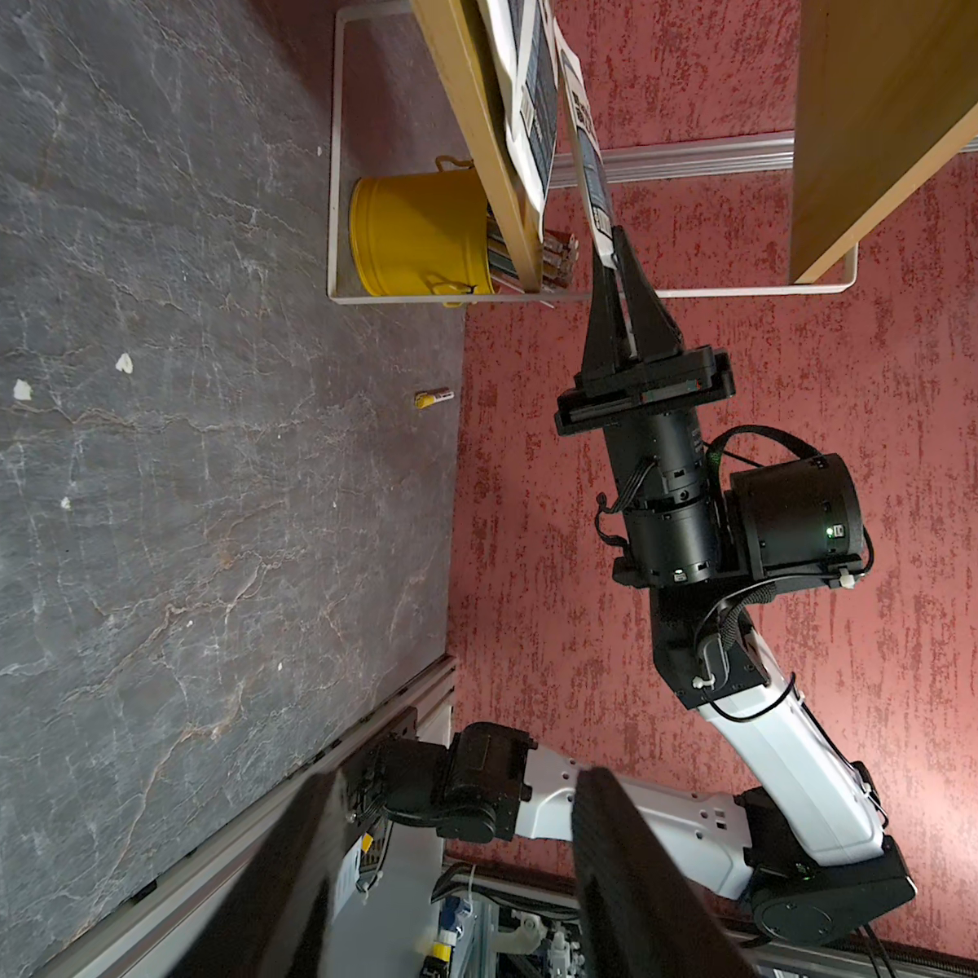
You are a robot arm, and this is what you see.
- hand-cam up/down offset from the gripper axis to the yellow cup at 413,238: 5 cm up
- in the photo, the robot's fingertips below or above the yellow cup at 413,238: Below
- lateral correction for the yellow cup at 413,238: Left
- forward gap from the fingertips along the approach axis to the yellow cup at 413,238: 42 cm
